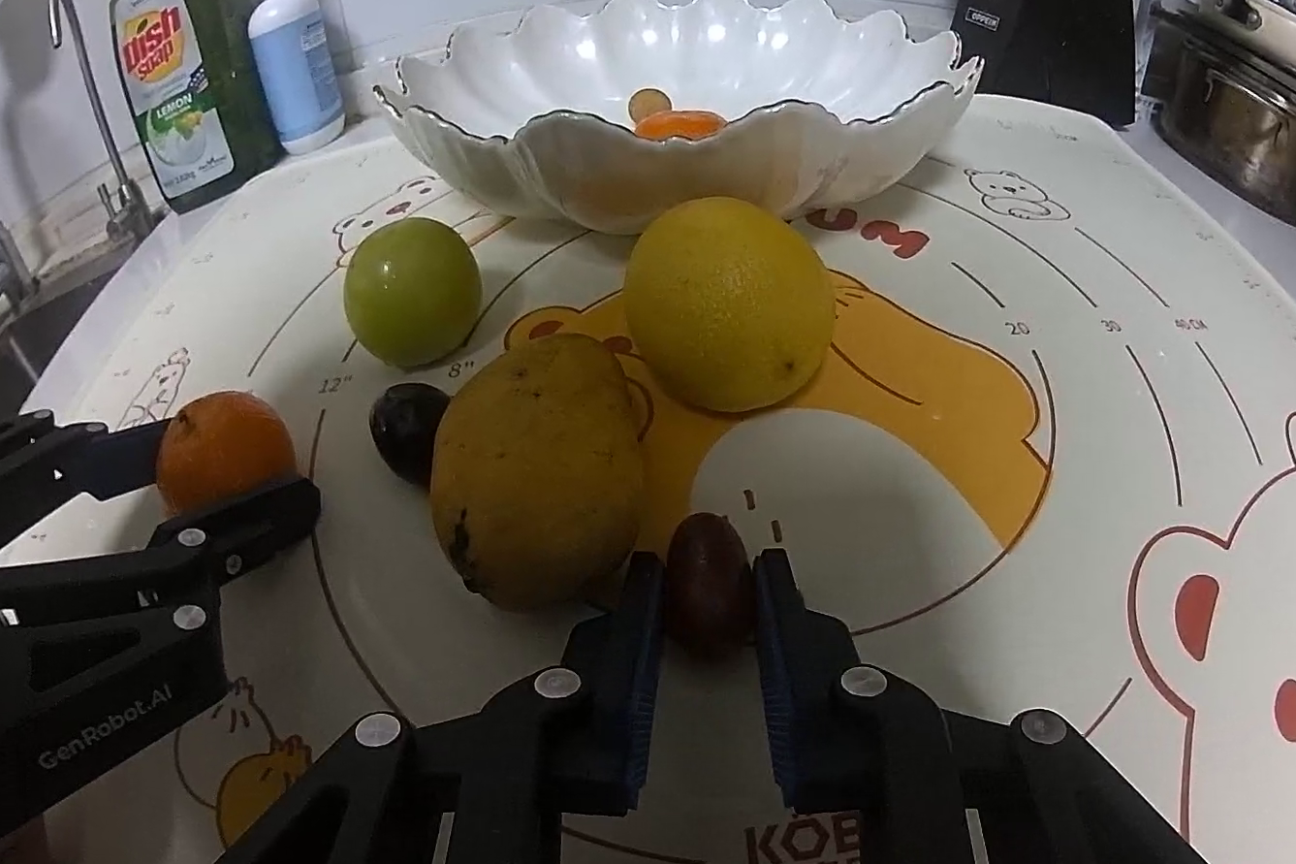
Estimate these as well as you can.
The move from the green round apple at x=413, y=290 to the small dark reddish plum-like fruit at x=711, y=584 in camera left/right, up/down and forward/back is 8.9 centimeters to the right, 6.9 centimeters down and 5.1 centimeters back.
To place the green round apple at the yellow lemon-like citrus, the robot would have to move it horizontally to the right in the image.
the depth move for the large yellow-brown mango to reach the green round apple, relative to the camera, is farther
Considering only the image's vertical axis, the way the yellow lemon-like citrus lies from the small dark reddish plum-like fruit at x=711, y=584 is up.
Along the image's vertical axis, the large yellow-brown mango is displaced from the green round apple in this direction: down.
